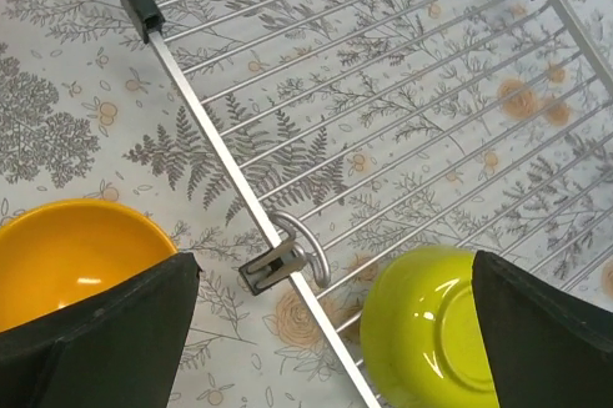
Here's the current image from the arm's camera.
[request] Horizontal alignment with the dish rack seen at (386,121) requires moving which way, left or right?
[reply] Right.
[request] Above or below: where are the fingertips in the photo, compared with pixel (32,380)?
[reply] Above.
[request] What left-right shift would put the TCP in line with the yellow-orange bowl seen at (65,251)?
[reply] Left: 15.6 centimeters.
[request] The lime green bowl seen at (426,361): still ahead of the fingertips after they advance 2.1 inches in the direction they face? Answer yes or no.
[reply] No.
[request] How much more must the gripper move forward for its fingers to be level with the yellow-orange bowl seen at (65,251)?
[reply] 7.6 centimeters.
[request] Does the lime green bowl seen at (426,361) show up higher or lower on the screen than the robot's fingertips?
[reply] Lower.
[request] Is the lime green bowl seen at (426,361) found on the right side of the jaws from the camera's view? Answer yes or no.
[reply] Yes.
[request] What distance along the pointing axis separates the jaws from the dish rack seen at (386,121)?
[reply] 21.9 centimeters.
